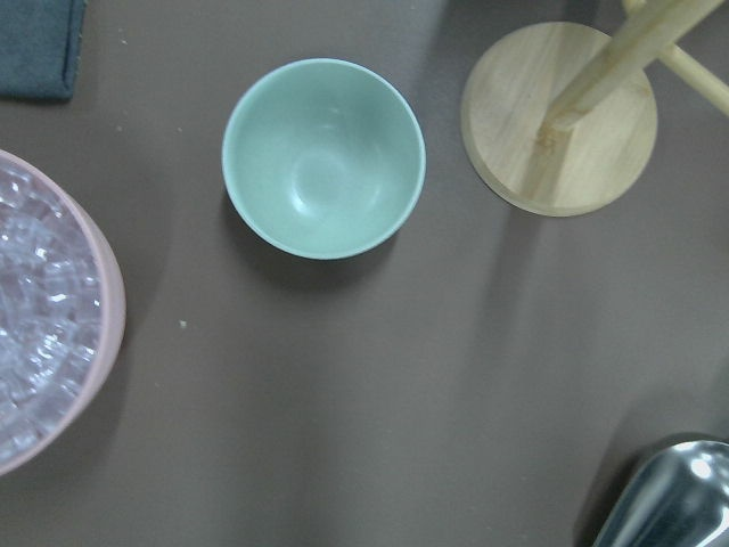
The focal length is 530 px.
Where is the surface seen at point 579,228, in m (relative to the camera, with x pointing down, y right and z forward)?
(-0.033, 0.164, 0.406)

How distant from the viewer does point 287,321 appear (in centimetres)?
39.9

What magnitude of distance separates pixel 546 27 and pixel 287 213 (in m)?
0.246

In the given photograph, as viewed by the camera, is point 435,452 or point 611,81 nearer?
point 611,81

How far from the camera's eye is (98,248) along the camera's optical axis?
30.3 cm

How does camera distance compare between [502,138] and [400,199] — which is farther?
[502,138]

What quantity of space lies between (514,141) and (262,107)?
0.189 m

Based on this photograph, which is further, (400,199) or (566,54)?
(566,54)

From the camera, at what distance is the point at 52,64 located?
0.394m

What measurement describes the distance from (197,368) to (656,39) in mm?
356

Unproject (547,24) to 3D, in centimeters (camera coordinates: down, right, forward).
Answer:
(-19.2, 14.0, 40.7)

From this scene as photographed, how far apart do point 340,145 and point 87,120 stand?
0.197m

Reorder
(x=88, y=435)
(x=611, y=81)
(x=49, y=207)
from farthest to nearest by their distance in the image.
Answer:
(x=88, y=435)
(x=49, y=207)
(x=611, y=81)

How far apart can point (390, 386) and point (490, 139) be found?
202 mm

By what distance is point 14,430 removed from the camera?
0.317 m

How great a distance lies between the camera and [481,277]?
15.87 inches

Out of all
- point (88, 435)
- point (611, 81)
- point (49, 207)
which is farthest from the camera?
point (88, 435)

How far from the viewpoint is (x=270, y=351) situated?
397mm

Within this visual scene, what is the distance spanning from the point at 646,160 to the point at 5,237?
1.508 ft

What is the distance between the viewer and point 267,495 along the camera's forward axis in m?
0.391

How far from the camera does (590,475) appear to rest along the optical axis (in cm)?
39.4

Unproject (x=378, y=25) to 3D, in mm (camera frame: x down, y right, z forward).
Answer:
(-193, 10, 414)

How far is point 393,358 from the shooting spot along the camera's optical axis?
1.307 ft
